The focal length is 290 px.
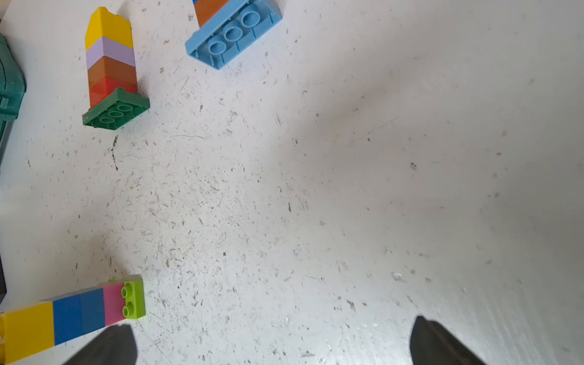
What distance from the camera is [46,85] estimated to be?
0.391m

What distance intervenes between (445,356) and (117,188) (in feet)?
1.018

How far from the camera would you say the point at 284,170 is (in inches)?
7.74

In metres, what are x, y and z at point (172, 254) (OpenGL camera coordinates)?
(-0.106, -0.059, -0.246)

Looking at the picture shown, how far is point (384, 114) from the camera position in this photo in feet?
0.550

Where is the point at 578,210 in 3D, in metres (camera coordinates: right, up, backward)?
(0.118, -0.011, -0.131)

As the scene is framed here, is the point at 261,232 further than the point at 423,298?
Yes

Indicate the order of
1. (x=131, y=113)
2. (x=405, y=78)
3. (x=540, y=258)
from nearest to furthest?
(x=540, y=258), (x=405, y=78), (x=131, y=113)

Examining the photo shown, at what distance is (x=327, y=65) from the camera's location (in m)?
0.185

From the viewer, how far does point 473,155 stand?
0.148m

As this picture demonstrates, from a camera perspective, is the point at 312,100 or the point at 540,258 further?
the point at 312,100

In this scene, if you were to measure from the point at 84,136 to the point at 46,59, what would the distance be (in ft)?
0.577

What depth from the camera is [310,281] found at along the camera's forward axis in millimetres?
185

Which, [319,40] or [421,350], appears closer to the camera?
[421,350]

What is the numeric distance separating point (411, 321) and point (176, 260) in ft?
0.600

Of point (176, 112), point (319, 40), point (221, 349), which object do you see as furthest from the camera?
point (176, 112)

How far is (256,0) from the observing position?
0.180 m

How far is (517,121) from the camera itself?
0.463 feet

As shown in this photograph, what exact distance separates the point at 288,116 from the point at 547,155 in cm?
13.3

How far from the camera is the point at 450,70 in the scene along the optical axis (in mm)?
154

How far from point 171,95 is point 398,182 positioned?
205 millimetres

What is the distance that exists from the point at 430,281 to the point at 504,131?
7.6 cm

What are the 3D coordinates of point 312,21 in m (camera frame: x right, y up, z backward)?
(0.013, 0.099, -0.190)
